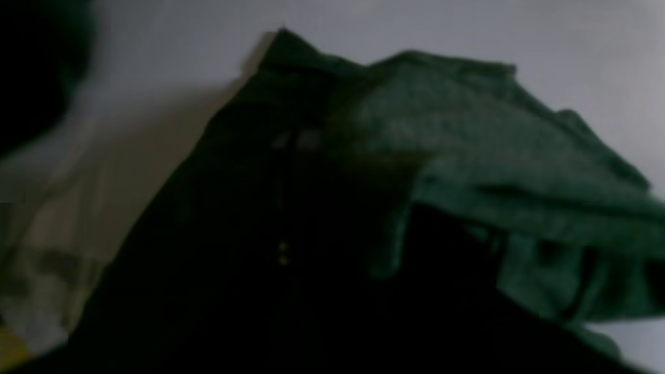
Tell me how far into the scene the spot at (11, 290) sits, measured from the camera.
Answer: 25.1 centimetres from the camera.
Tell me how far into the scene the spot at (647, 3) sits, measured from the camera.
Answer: 18.0 centimetres from the camera.
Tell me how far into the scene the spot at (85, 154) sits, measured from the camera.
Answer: 24.9 centimetres from the camera.
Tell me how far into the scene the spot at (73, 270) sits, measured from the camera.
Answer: 24.1 centimetres from the camera.
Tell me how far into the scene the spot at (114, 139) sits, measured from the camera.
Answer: 24.5 centimetres from the camera.
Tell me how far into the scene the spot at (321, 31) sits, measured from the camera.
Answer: 22.0 centimetres from the camera.
